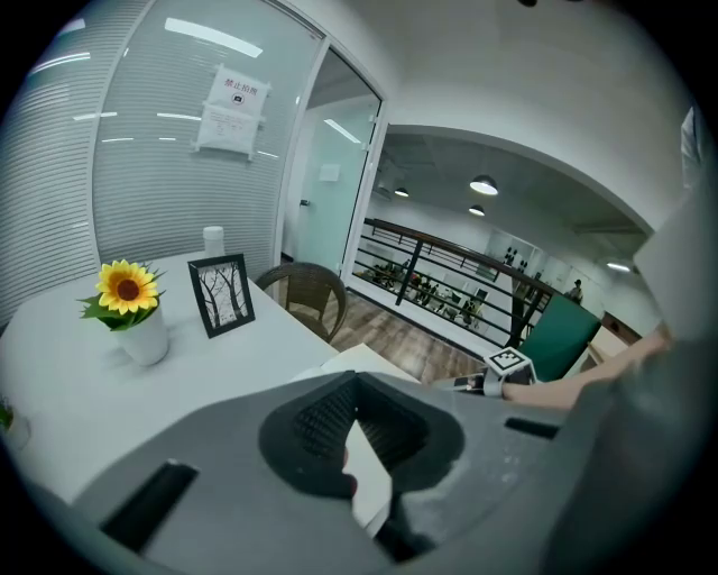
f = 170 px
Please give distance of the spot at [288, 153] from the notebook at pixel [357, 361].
Approx. 1256 millimetres
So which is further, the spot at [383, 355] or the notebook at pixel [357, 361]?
The spot at [383, 355]
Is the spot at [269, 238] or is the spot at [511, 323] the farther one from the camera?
The spot at [511, 323]
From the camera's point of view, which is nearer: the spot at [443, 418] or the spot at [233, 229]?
The spot at [443, 418]
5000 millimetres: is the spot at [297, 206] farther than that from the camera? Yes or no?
No
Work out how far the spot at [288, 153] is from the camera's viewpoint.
Approx. 893 millimetres
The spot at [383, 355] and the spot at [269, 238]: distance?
Approx. 1283 millimetres
